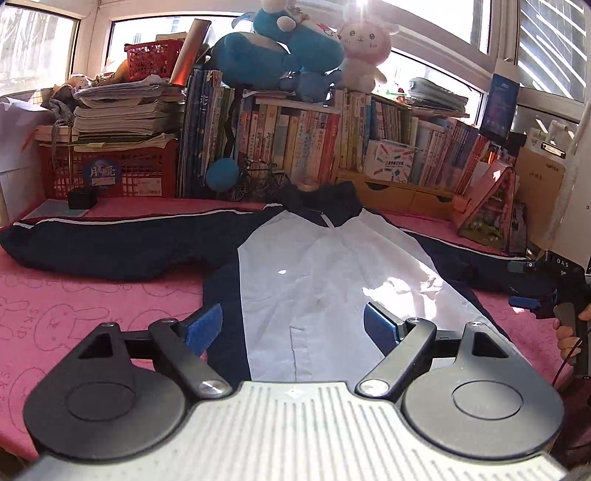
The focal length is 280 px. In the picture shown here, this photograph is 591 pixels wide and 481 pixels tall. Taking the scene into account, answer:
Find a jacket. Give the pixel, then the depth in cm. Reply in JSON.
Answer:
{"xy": [403, 285], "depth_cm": 39.2}

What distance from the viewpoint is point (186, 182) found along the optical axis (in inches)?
22.10

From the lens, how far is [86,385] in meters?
0.048

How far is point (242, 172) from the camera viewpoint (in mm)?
607

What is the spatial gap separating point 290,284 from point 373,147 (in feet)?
1.500

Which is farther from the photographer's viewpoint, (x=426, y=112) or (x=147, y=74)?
(x=426, y=112)

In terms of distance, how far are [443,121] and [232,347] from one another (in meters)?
0.776

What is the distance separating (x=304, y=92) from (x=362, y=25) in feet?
0.901

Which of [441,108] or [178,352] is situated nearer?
[178,352]

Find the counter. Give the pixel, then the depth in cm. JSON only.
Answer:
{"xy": [92, 296], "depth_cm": 27.1}

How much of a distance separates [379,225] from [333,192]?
136 millimetres

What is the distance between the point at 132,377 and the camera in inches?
2.19

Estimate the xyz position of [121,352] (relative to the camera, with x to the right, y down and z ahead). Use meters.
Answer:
(-0.053, 0.034, 0.067)

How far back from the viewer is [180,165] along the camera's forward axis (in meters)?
0.539

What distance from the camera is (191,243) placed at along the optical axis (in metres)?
0.393

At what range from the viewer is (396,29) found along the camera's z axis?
60.3 cm

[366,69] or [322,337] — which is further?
[366,69]

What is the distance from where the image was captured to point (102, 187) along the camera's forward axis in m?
0.507

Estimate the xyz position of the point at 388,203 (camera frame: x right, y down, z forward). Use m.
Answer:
(0.250, -0.093, 0.699)
